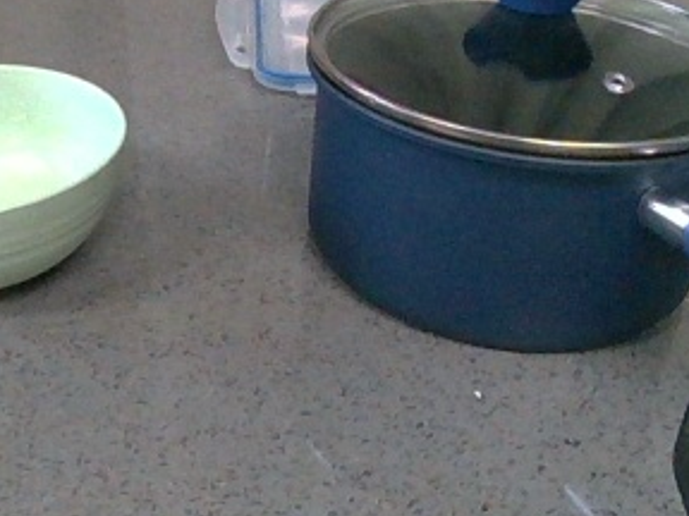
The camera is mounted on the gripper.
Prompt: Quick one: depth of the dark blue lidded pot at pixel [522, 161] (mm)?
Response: 314 mm

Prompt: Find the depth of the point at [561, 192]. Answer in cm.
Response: 32.2 cm

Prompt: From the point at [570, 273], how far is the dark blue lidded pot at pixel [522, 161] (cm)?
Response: 5.1 cm

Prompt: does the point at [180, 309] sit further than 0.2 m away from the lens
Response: yes

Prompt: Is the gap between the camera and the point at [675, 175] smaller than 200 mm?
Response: no

